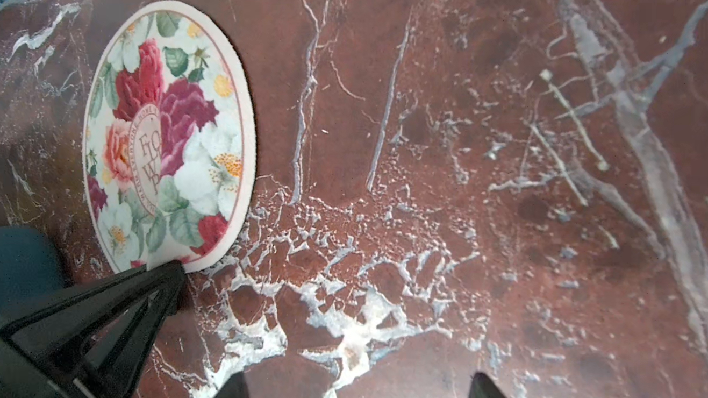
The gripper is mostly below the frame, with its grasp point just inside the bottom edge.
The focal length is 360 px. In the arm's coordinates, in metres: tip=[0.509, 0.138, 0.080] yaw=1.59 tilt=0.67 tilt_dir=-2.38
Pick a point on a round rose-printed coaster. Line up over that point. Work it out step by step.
Round rose-printed coaster: at (169, 143)
Spot straight below the gripper: (427, 318)
Gap right in the image ≈ -0.161 m
Gap up in the image ≈ 0.074 m
Image right, in the arm's axes = (cos(yaw), sin(yaw)) = (cos(1.59), sin(1.59)) = (-0.019, 1.000)
Image up, in the arm's axes = (-sin(yaw), cos(yaw)) = (-1.000, -0.019)
Move = gap right * image right + gap up * image up = -0.161 * (-0.019, 1.000) + 0.074 * (-1.000, -0.019) = (-0.071, -0.162) m
New position = tip + move = (0.509, 0.138) + (-0.071, -0.162) = (0.438, -0.024) m
Length of the move = sqrt((-0.071)^2 + (-0.162)^2) = 0.177 m
Lined up before the move (within 0.02 m)? 0.177 >= 0.02, so no
